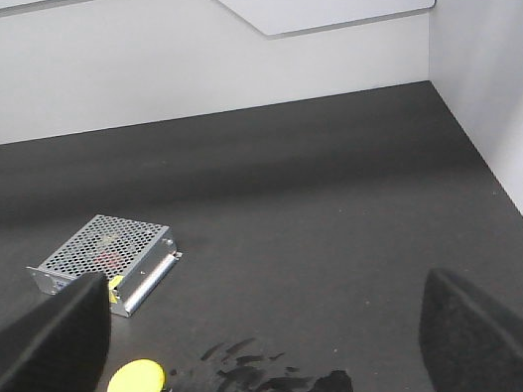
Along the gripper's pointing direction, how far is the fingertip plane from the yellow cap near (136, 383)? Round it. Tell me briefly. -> Still 17 centimeters.
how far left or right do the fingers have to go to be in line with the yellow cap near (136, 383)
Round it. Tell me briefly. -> Maybe 9 centimeters left.
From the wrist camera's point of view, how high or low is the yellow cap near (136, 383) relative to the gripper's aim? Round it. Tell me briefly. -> 18 centimeters down in the wrist view.
